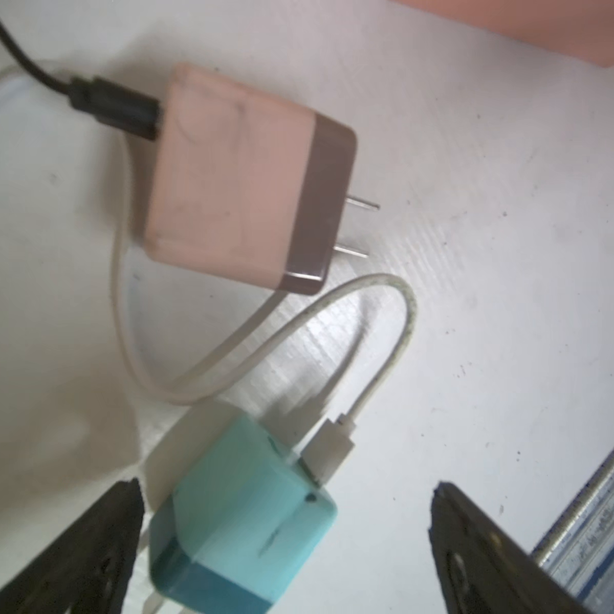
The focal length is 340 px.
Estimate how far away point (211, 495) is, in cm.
10.0
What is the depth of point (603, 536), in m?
0.223
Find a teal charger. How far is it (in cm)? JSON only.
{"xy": [244, 519], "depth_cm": 9.8}
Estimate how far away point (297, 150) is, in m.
0.081
